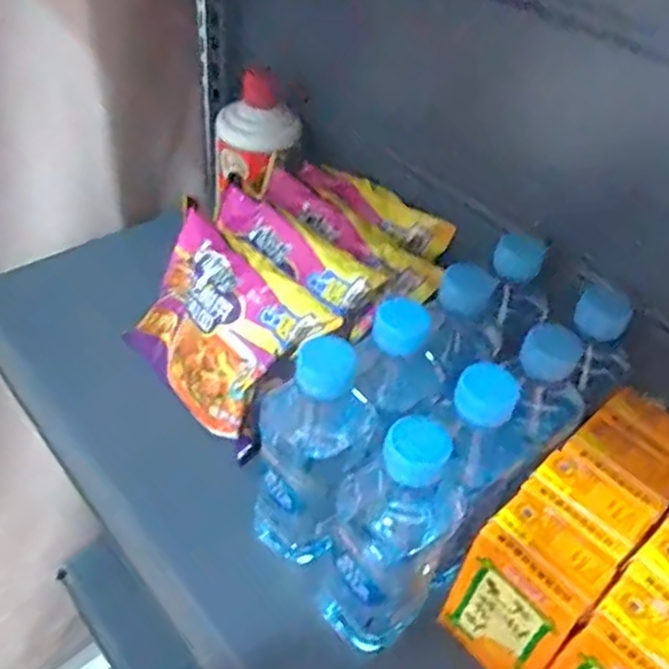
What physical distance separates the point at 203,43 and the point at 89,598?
80.4cm

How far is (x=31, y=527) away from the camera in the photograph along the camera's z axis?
1015mm

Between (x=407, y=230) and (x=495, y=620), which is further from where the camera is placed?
(x=407, y=230)

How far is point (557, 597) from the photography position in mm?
362

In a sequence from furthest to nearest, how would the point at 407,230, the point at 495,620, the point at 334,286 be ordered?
the point at 407,230 > the point at 334,286 > the point at 495,620

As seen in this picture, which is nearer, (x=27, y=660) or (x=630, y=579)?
(x=630, y=579)

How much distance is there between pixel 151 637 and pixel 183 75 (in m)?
0.808

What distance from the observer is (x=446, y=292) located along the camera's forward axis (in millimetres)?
462

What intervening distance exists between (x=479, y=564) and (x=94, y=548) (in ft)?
2.528

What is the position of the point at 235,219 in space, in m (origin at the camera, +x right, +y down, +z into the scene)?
(-0.083, -0.096, 0.575)

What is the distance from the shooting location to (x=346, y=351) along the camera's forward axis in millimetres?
383

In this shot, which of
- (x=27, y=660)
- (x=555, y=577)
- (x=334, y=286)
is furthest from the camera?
(x=27, y=660)

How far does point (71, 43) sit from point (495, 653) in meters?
0.584

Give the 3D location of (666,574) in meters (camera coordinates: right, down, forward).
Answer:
(0.178, 0.129, 0.375)

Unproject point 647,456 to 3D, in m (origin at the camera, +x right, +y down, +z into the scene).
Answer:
(0.197, 0.077, 0.436)

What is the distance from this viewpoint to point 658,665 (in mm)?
338

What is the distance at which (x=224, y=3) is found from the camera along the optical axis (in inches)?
26.34

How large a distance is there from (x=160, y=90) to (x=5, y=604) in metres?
0.824

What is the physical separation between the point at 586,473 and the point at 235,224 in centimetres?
33.4

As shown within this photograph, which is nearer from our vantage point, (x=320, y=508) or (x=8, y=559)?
(x=320, y=508)

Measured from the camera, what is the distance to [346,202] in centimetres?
58.4

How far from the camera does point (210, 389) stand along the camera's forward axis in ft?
1.709

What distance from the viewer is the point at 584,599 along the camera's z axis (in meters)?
0.356
